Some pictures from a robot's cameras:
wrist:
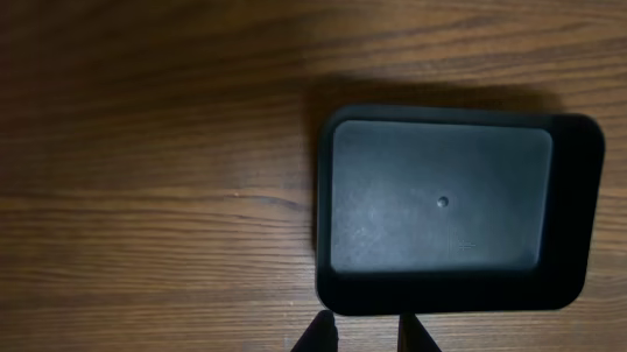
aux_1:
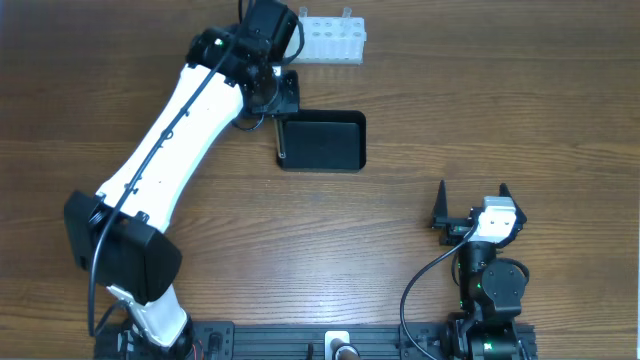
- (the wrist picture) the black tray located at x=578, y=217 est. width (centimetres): 18.6
